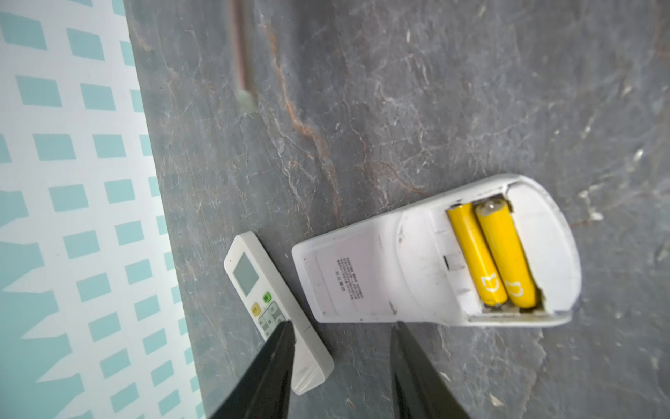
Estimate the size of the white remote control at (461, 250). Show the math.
Actual span ≈ 14.8 cm
Opposite edges: (291, 250), (577, 250)
Span in pixels = 577 - 291 = 286 px
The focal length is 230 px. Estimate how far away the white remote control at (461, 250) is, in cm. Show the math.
Distance from the camera = focal length * actual span / span in pixels = 230 * 14.8 / 286 = 11.9 cm
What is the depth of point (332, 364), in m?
0.181
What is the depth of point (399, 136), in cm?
12.4
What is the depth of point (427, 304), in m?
0.114
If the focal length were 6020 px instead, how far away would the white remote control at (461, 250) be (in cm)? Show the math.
Distance from the camera = focal length * actual span / span in pixels = 6020 * 14.8 / 286 = 311.5 cm
